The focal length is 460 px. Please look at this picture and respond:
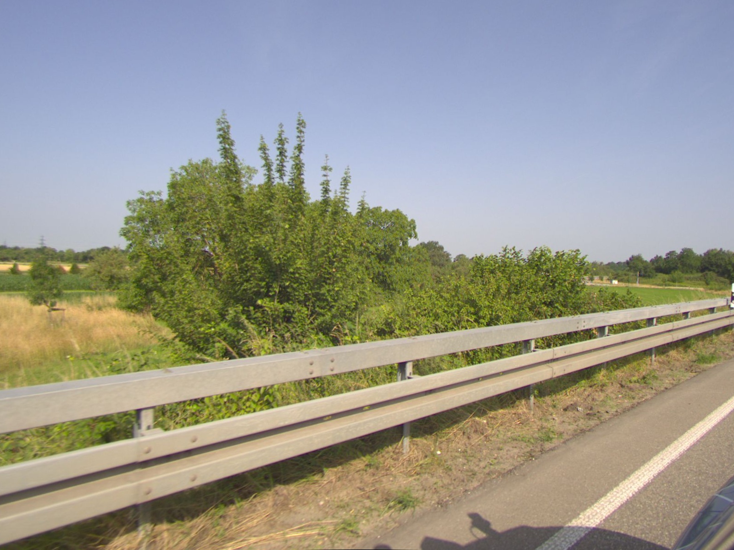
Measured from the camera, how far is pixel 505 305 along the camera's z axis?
977 cm

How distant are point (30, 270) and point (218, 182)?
1282 cm

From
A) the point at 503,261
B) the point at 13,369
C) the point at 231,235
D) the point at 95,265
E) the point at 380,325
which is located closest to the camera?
the point at 231,235

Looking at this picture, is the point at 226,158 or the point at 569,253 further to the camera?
the point at 569,253

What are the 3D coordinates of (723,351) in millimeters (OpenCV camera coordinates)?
(6999, 1447, 9034)

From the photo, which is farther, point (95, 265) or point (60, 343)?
point (95, 265)

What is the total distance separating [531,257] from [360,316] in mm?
6861

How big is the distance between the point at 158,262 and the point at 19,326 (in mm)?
23216

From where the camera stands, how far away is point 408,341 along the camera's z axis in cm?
876

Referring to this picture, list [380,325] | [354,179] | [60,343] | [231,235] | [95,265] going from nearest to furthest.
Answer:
[231,235] → [354,179] → [380,325] → [60,343] → [95,265]

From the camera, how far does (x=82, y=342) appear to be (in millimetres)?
21032

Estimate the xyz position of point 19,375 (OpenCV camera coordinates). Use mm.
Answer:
(-13426, 3731, 17516)

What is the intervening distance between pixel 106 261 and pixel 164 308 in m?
68.4

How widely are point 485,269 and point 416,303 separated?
158 inches

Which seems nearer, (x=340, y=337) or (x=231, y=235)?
(x=231, y=235)

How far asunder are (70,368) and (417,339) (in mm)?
17059

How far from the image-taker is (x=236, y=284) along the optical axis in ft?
24.5

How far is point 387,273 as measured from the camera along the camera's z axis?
63.6 meters

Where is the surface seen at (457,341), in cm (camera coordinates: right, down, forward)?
(185, 131, 931)

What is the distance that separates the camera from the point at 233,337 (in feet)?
21.3

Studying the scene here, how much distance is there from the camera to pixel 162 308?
689 centimetres

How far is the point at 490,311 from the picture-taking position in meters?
10.1

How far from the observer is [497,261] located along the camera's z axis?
12.3 metres
